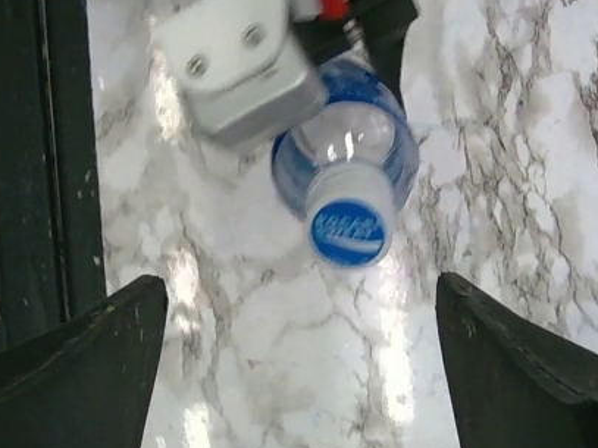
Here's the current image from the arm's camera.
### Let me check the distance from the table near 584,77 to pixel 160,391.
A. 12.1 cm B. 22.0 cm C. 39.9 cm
C.

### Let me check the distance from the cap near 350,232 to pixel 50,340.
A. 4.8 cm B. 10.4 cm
B.

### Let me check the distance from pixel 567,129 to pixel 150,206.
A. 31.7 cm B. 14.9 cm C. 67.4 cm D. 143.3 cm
A.

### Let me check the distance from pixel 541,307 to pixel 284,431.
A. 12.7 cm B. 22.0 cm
B.

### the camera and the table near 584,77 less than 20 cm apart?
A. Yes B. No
B.

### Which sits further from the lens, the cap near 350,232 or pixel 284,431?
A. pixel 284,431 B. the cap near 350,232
A.

